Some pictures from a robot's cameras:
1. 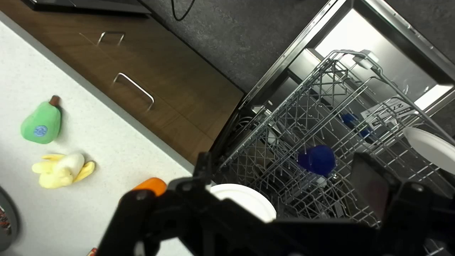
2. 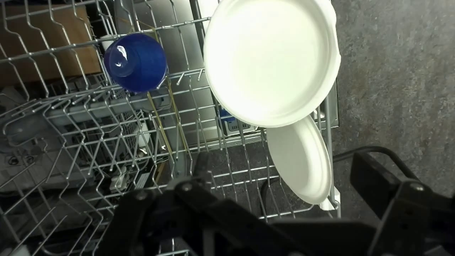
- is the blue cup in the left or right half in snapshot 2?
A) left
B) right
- A)
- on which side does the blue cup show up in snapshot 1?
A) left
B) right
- B)
